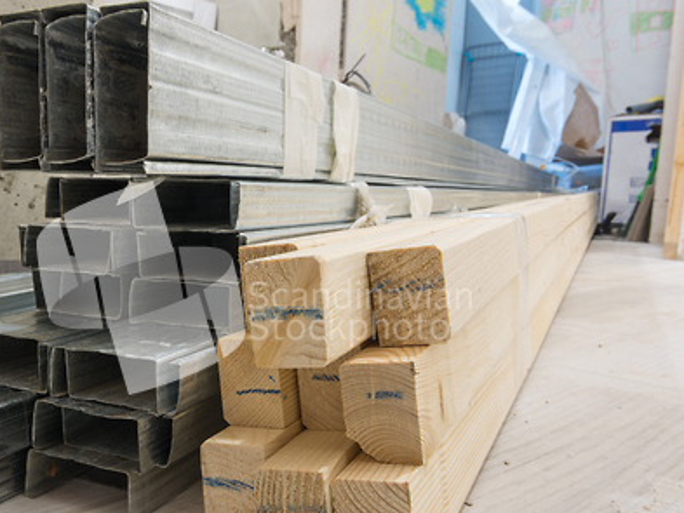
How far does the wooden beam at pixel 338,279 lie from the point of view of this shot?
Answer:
788 mm.
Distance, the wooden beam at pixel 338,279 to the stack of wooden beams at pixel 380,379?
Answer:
124 mm.
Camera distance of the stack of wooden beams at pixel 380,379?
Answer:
819 mm.
